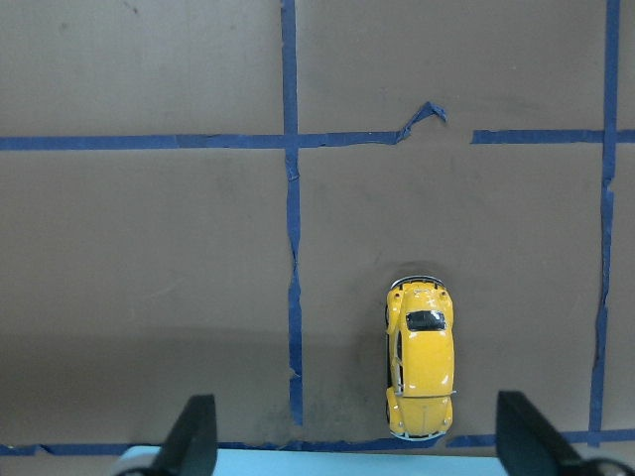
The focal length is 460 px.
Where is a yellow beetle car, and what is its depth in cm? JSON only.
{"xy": [420, 314], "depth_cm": 32.2}
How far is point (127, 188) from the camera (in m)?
0.343
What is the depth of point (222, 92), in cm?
33.7
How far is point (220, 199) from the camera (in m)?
0.344
